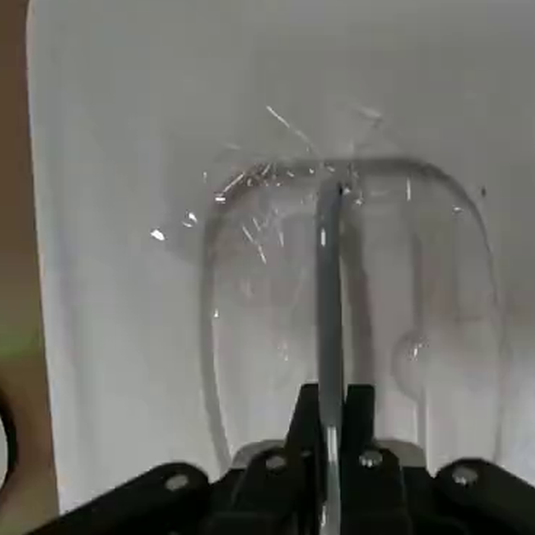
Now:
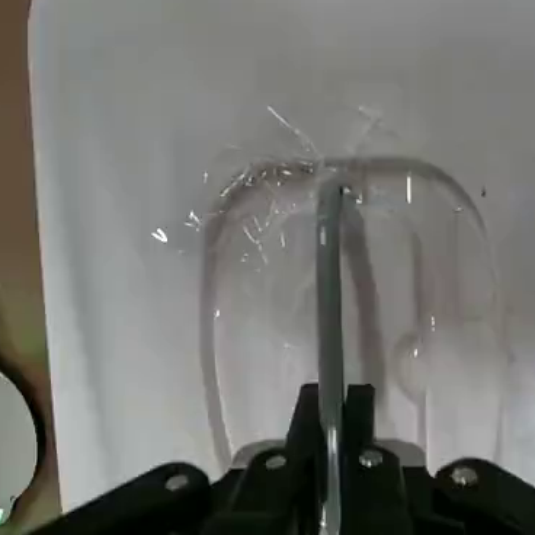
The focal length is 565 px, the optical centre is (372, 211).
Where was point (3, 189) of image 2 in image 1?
out of view
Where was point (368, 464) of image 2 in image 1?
on the gripper
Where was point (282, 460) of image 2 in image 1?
on the gripper
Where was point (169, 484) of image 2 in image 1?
on the gripper
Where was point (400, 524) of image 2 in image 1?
on the gripper
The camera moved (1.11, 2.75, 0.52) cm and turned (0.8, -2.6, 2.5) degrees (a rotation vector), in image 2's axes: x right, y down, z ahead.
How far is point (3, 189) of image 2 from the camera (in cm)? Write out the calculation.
In image 1: out of view, so can't triangulate
Depth ≈ 53.2 cm
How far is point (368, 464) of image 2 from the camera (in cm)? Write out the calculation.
In image 1: it moves with the camera, so can't triangulate
Depth ≈ 10.6 cm
